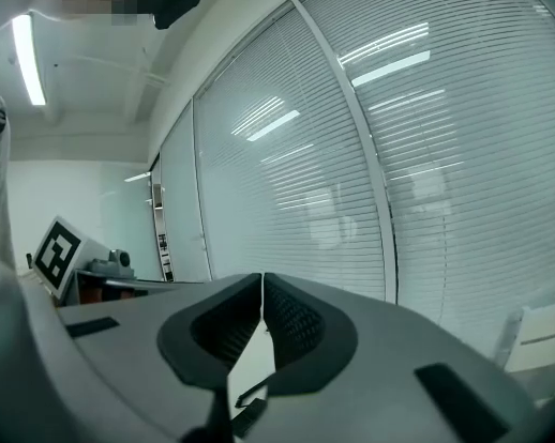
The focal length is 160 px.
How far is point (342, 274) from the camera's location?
56.3cm

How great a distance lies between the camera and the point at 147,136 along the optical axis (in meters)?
2.323

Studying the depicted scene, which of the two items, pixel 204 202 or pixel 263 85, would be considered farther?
pixel 204 202

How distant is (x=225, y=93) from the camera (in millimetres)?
815

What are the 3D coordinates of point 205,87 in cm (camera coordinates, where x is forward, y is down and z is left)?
(96.5, -107.6, 58.5)

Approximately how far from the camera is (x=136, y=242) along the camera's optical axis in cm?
220.1

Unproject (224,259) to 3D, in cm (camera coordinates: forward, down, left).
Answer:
(100.5, 24.8, 33.5)

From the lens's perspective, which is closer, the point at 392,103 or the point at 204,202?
the point at 392,103

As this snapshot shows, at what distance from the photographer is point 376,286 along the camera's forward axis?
19.33 inches

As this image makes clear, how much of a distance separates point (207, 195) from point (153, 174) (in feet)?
7.509

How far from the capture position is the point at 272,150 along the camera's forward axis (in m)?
0.667

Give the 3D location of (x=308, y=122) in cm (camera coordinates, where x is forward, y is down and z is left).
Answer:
(54.4, -37.5, -12.2)

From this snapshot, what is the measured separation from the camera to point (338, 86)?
44.1 centimetres

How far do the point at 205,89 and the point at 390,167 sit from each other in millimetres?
1412

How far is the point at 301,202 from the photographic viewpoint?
0.622m

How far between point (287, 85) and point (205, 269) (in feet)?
4.268

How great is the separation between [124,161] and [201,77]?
7.677 ft

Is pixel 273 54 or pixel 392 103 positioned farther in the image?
pixel 273 54

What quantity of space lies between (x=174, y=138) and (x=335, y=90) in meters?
1.699

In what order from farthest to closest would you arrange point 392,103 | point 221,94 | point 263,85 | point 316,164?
point 221,94 → point 263,85 → point 316,164 → point 392,103

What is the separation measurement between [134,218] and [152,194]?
21.86 inches

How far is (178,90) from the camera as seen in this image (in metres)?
1.255

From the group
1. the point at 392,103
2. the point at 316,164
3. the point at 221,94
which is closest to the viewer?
the point at 392,103
